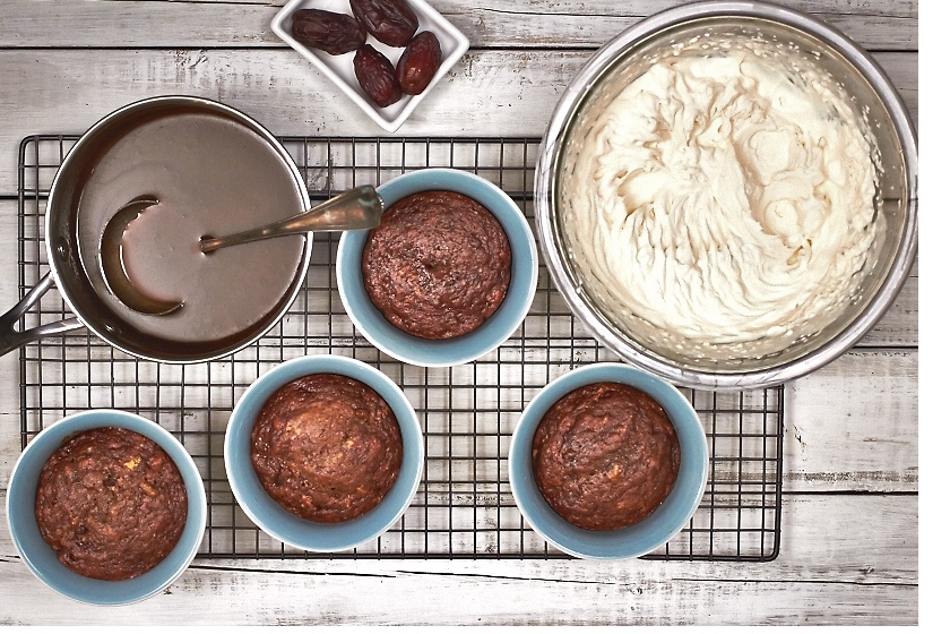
the whipped cream in bowl at pixel [726, 199]_width - 18.3 cm
the dried date at pixel [327, 31]_width - 2.1 cm
the light blue ceramic bowl at pixel [43, 550]_width - 10.1 cm
the wire cooling rack estimated length - 43.1 cm
longest side of the dried date at pixel [327, 31] - 4.0 cm
sensor-to-whipped cream in bowl at pixel [726, 199] distance - 57.0 cm
